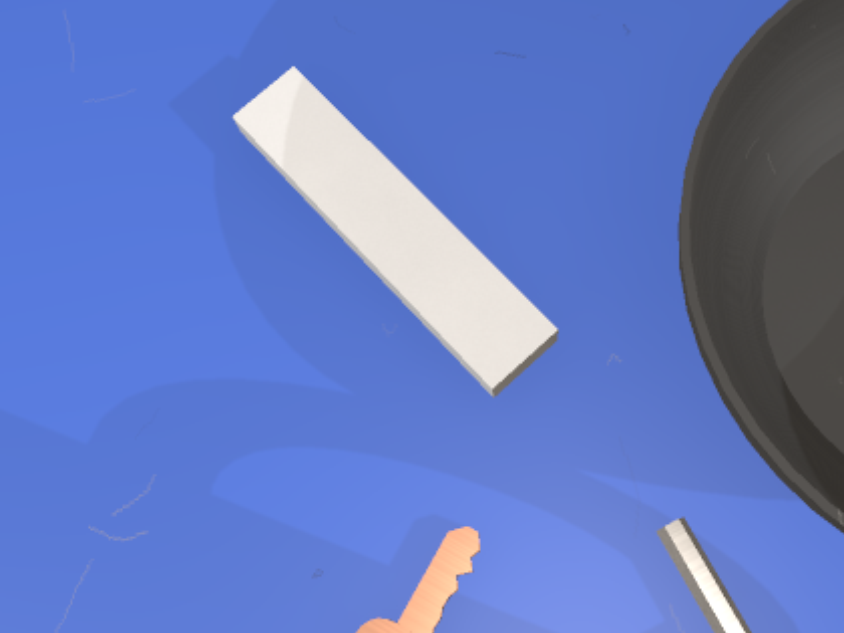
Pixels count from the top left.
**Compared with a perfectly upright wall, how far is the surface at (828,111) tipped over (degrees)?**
41

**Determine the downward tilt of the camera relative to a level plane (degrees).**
71

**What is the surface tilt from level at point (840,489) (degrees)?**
52

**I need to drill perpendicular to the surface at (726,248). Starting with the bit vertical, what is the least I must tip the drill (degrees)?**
52

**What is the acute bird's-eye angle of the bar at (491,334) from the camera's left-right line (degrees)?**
49

